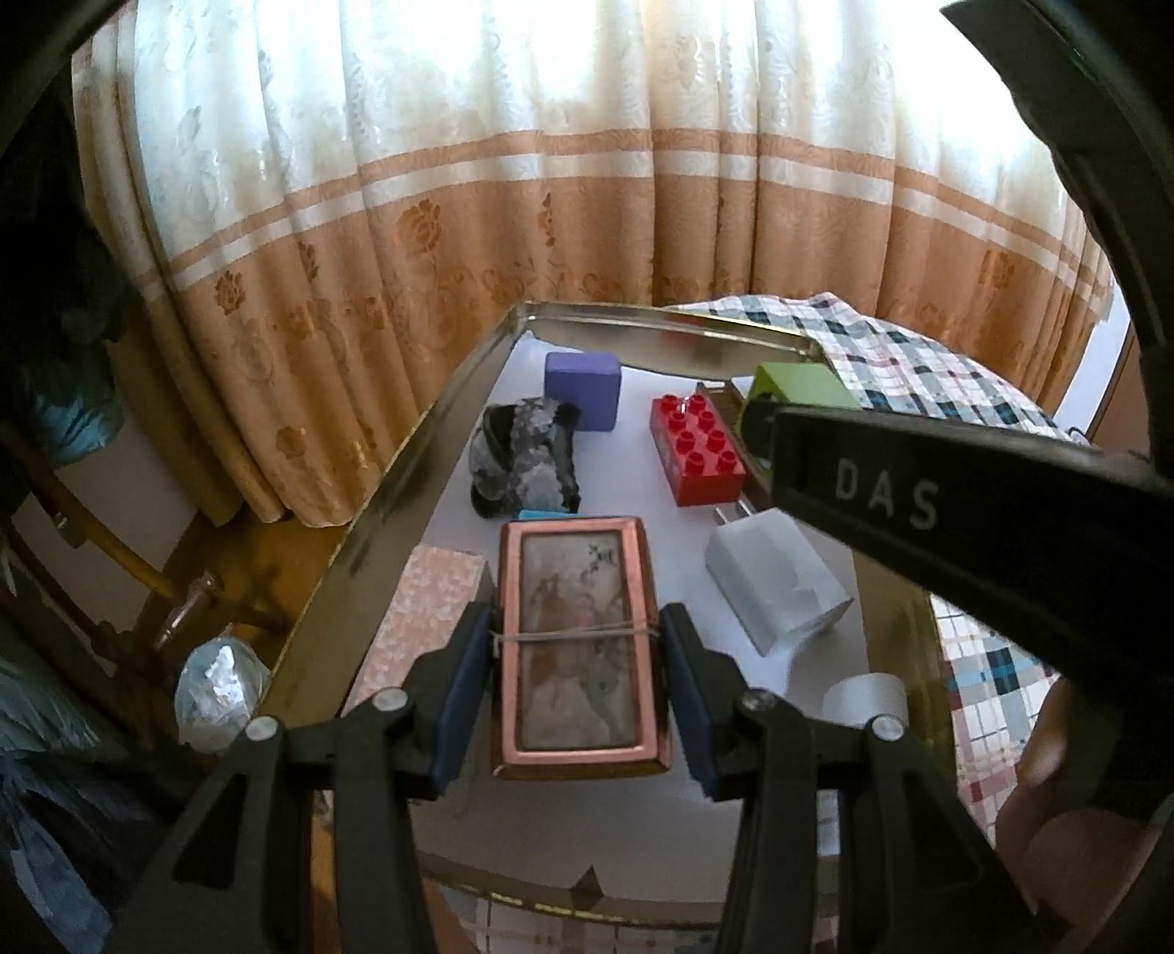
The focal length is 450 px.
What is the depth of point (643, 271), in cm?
52.6
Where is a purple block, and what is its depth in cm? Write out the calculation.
Location: (582, 390)
Opposite edges: (579, 431), (584, 351)
Size in the image = √((584 - 579)² + (431 - 351)²) = 80 px
True size ≈ 4.2 cm
Distance from the camera = focal length · true size / size in the image = 450 · 4.2 / 80 = 23.6 cm
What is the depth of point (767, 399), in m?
0.127
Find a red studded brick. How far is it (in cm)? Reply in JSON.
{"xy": [697, 449], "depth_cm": 20.5}
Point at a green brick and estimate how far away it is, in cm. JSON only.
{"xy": [800, 384], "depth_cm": 13.0}
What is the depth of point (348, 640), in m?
0.137
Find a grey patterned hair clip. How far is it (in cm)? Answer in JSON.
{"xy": [524, 457], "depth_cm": 19.0}
